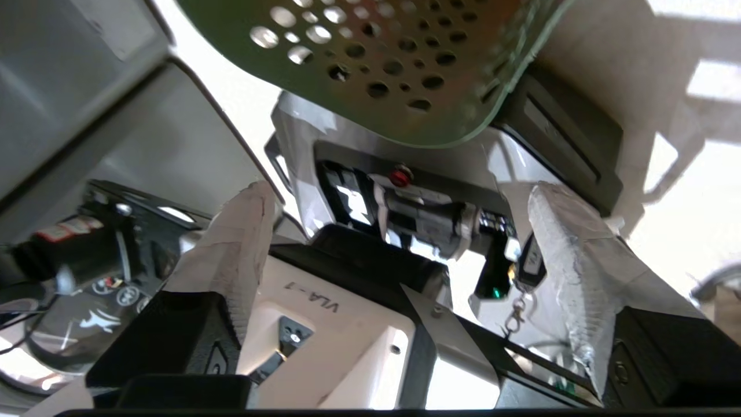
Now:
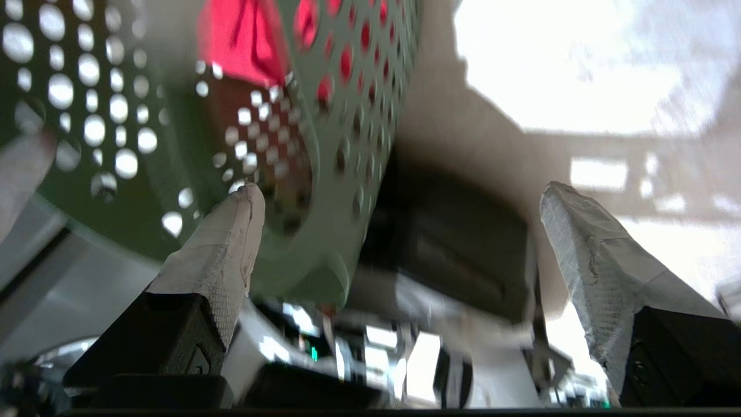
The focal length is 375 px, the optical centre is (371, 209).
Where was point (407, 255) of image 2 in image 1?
[514, 112]
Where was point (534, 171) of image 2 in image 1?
[647, 70]
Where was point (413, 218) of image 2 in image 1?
[521, 81]
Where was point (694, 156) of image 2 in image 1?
out of view
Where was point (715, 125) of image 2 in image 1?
out of view
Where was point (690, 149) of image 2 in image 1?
out of view
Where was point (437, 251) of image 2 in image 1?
[541, 120]
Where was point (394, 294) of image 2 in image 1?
[488, 153]
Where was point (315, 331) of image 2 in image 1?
[365, 219]
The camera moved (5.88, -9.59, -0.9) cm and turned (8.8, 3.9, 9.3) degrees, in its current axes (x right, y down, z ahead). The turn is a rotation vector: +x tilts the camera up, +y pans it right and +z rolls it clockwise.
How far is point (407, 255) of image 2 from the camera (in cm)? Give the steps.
Same point in image 1: (514, 112)
Lens distortion: small
Without the rotation = (514, 112) rotated by (-8.8, -3.9, -9.3) degrees = (470, 154)
Disparity in y = 154 - 255 = -101 px
Pixels from centre = 154 - 209 = -55 px
Depth = (focal length * move down - pixels from centre * move ahead) / disparity = (375 * (-9.59) - (-55) * (-0.9)) / (-101) = (-3596.25 - 49.5) / (-101) = -3645.75 / (-101) = 36.1 cm
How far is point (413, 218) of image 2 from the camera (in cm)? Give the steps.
Same point in image 1: (521, 81)
Lens distortion: small
Without the rotation = (521, 81) rotated by (-8.8, -3.9, -9.3) degrees = (470, 126)
Disparity in y = 126 - 218 = -92 px
Pixels from centre = 126 - 209 = -83 px
Depth = (focal length * move down - pixels from centre * move ahead) / disparity = (375 * (-9.59) - (-83) * (-0.9)) / (-92) = (-3596.25 - 74.7) / (-92) = -3670.95 / (-92) = 39.9 cm
